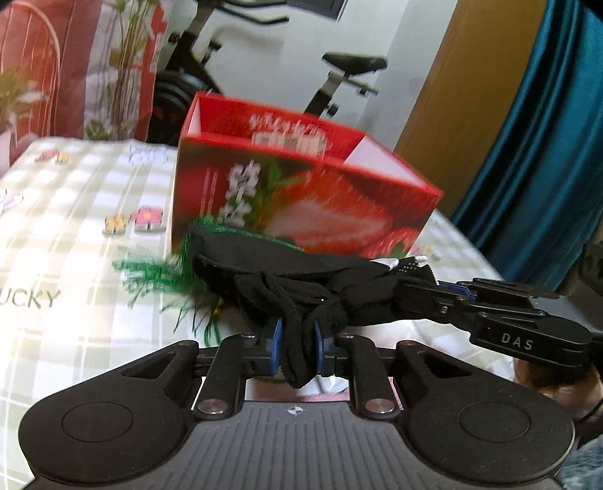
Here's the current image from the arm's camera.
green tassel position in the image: column 157, row 272
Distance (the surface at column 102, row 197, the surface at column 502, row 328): 17 in
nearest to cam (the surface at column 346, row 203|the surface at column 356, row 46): the surface at column 346, row 203
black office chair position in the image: not in this picture
